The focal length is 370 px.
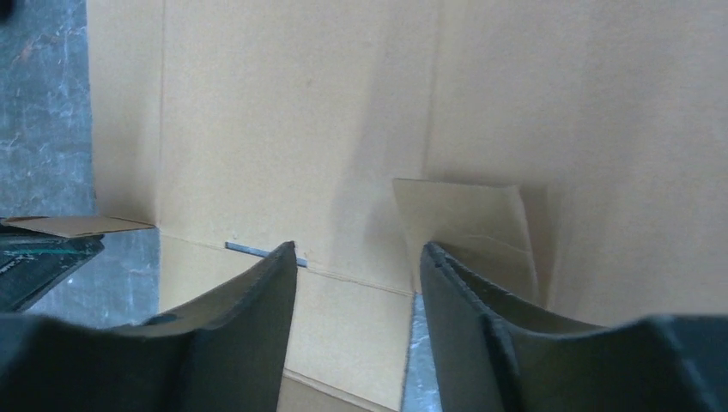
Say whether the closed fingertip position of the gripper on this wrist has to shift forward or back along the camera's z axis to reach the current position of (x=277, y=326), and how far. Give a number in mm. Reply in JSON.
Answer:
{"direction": "back", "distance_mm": 42}

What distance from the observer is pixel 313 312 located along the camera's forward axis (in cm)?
20.0

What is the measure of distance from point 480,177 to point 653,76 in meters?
0.069

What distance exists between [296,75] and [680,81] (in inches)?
6.44

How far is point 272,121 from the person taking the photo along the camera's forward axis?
20.6 centimetres

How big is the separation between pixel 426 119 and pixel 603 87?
0.069 meters

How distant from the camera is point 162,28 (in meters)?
0.240

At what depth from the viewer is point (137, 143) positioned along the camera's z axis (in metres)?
0.258

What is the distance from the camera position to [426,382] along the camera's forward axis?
0.574ft

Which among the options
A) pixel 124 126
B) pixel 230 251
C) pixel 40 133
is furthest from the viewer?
pixel 40 133

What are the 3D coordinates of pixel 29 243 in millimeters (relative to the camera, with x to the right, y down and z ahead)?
(-188, 20, 208)

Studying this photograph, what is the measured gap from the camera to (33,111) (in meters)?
0.316

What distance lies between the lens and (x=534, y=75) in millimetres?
148

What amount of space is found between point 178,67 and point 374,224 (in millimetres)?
167

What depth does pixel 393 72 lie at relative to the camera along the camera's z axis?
6.84 inches

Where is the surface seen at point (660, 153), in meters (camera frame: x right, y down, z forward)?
(0.107, -0.019, 0.131)

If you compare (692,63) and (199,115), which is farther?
(199,115)

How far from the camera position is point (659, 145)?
0.131 m

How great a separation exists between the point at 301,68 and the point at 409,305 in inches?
5.25

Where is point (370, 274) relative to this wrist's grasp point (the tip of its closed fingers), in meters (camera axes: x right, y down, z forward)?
(0.006, 0.016, 0.035)

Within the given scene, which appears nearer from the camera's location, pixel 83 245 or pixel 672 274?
pixel 672 274

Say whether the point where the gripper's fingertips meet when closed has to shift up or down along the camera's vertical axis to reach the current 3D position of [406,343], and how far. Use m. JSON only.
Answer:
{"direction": "down", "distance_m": 0.049}

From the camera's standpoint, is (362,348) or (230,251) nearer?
(362,348)

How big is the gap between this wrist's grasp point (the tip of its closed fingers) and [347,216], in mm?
41

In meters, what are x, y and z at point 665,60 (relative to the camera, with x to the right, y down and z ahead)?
(0.107, -0.052, 0.129)

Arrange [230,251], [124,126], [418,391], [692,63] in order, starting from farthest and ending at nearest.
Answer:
[124,126] > [230,251] > [418,391] > [692,63]

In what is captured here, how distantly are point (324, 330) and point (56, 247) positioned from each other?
6.53 inches
